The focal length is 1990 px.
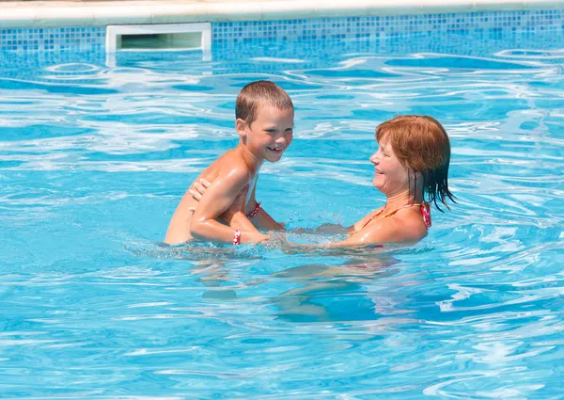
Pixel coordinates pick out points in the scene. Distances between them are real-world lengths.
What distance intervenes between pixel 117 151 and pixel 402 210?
535 cm

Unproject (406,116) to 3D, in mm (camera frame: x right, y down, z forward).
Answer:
(609, -409, 9719)

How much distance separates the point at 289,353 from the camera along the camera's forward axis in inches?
309

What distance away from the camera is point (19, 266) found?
10.0 metres

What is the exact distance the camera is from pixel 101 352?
7.92 metres

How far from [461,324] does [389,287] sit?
2.66ft

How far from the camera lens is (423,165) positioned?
937 cm

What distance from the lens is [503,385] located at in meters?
7.32

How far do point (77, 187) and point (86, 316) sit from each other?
4.45 metres

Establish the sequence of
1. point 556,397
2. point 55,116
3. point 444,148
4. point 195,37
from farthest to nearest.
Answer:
point 195,37, point 55,116, point 444,148, point 556,397

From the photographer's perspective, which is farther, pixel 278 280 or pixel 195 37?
pixel 195 37

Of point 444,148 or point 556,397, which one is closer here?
point 556,397

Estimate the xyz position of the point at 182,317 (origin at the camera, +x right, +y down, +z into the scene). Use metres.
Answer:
(-0.43, 0.51, 8.56)

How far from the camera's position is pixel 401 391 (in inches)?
284

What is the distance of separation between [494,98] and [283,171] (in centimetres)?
417

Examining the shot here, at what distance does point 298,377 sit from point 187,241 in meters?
2.86

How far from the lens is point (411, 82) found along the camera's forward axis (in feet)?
61.9

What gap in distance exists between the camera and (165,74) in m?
19.4

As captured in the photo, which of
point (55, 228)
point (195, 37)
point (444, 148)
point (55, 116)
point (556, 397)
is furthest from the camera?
point (195, 37)

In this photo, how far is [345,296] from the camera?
8961mm

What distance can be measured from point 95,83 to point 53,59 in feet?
7.33

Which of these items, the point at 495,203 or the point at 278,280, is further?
the point at 495,203

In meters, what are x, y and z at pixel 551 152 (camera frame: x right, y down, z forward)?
(1.94, -0.34, 14.36)
